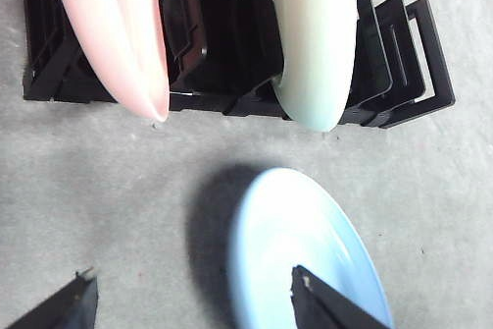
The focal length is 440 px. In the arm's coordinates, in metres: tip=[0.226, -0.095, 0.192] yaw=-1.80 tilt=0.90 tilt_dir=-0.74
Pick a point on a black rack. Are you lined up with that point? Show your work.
Black rack: at (218, 56)
Spot straight below the gripper: (40, 324)
Error right in the picture ≈ 0.106 m
Error up in the picture ≈ 0.207 m
Picture right, in the arm's axes = (cos(yaw), sin(yaw)) = (cos(-1.80), sin(-1.80)) = (-0.227, -0.974)
Picture up, in the arm's axes = (-sin(yaw), cos(yaw)) = (0.974, -0.227)
Move = error right × picture right + error up × picture up = 0.106 × (-0.227, -0.974) + 0.207 × (0.974, -0.227) = (0.178, -0.150) m
New position = tip + move = (0.226, -0.095) + (0.178, -0.150) = (0.404, -0.245) m
Distance to move = √(0.178² + (-0.150)²) = 0.233 m
Lined up (within 0.02 m)? 0.233 ≥ 0.02, so no
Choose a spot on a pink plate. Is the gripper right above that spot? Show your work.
Pink plate: at (115, 18)
Spot straight below the gripper: (40, 324)
Error right in the picture ≈ -0.020 m (as if seen from straight overhead; perspective puts the point's pixel right of the landing spot)
Error up in the picture ≈ 0.105 m
Picture right, in the arm's axes = (cos(yaw), sin(yaw)) = (cos(-1.80), sin(-1.80)) = (-0.227, -0.974)
Picture up, in the arm's axes = (-sin(yaw), cos(yaw)) = (0.974, -0.227)
Move = error right × picture right + error up × picture up = -0.020 × (-0.227, -0.974) + 0.105 × (0.974, -0.227) = (0.107, -0.004) m
New position = tip + move = (0.226, -0.095) + (0.107, -0.004) = (0.333, -0.099) m
Distance to move = √(0.107² + (-0.004)²) = 0.107 m
Lined up (within 0.02 m)? 0.107 ≥ 0.02, so no
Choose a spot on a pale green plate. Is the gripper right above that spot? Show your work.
Pale green plate: at (311, 27)
Spot straight below the gripper: (40, 324)
Error right in the picture ≈ 0.093 m
Error up in the picture ≈ 0.152 m
Picture right, in the arm's axes = (cos(yaw), sin(yaw)) = (cos(-1.80), sin(-1.80)) = (-0.227, -0.974)
Picture up, in the arm's axes = (-sin(yaw), cos(yaw)) = (0.974, -0.227)
Move = error right × picture right + error up × picture up = 0.093 × (-0.227, -0.974) + 0.152 × (0.974, -0.227) = (0.127, -0.125) m
New position = tip + move = (0.226, -0.095) + (0.127, -0.125) = (0.353, -0.220) m
Distance to move = √(0.127² + (-0.125)²) = 0.178 m
Lined up (within 0.02 m)? 0.178 ≥ 0.02, so no
